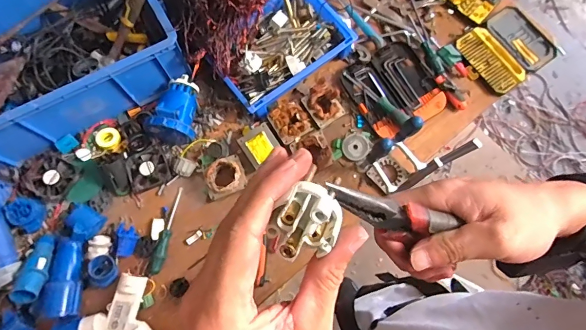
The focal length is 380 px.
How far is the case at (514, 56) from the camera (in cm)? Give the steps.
Endpoints: (475, 71), (537, 25)
True size ≈ 20.3 cm
Size in pixels = sqrt((537 - 475)^2 + (71 - 25)^2) = 77 px
Depth = focal length * true size / size in pixels = 380 * 20.3 / 77 = 100.2 cm
